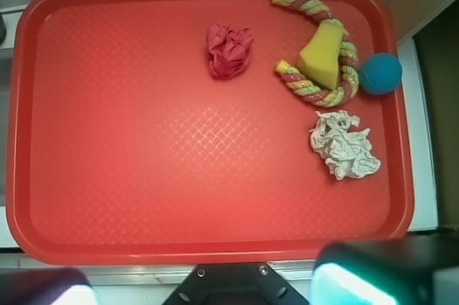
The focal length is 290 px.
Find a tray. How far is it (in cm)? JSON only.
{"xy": [118, 188], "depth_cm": 29.7}
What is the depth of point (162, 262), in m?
0.28
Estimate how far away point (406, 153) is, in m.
0.29
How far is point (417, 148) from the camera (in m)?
0.30
